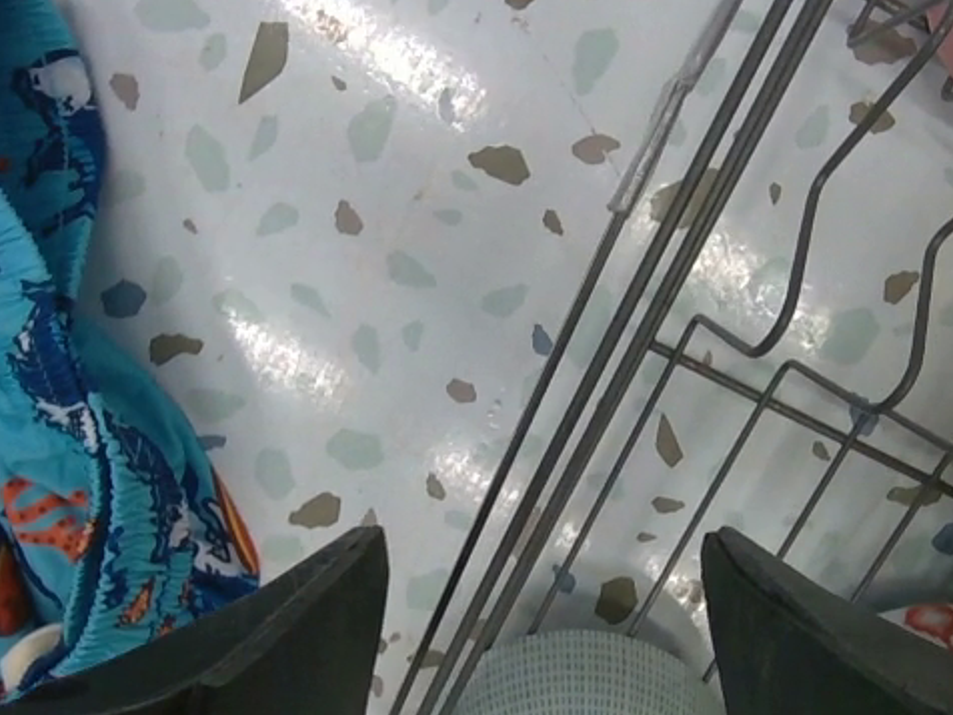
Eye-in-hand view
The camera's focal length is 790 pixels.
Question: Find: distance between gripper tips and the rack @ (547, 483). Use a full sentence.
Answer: The Euclidean distance from the gripper fingertips to the rack is 124 millimetres.

